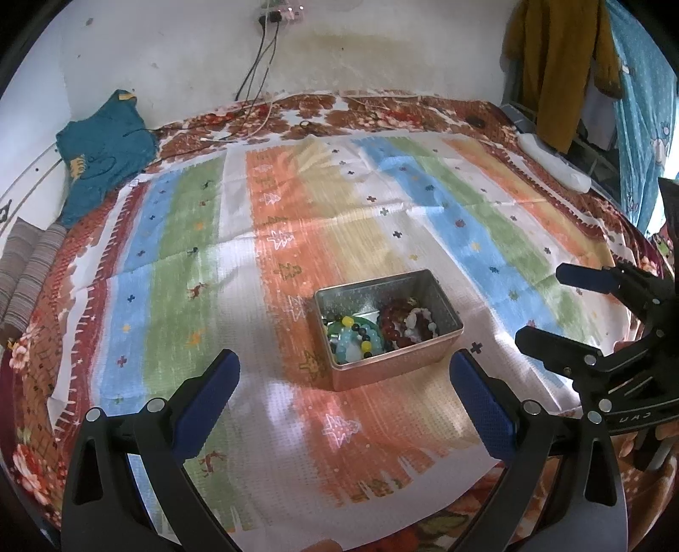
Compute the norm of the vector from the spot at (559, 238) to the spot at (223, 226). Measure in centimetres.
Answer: 75.2 centimetres
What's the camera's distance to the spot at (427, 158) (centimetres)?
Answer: 65.9 centimetres
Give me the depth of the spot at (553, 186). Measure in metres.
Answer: 0.686 metres
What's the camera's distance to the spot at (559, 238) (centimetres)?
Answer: 47.9 centimetres
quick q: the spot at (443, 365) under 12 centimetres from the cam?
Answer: No
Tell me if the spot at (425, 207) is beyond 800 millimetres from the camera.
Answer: No
